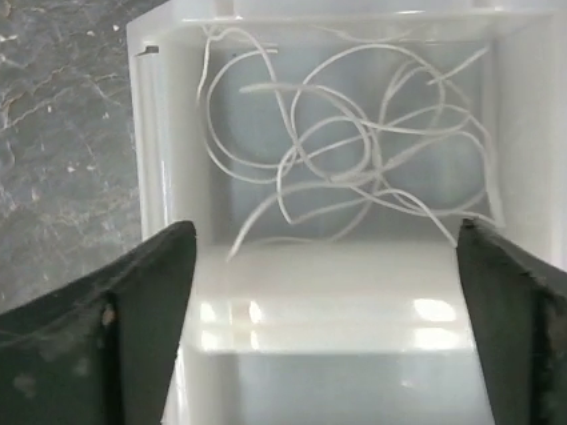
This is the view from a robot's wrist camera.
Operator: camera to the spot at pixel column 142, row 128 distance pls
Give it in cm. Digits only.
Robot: 23.5
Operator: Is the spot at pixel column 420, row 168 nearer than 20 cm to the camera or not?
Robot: No
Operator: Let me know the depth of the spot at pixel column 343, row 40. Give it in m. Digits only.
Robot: 0.241
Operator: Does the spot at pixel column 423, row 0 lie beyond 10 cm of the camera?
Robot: Yes
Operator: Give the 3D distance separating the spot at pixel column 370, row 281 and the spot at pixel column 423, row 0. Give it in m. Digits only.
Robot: 0.106
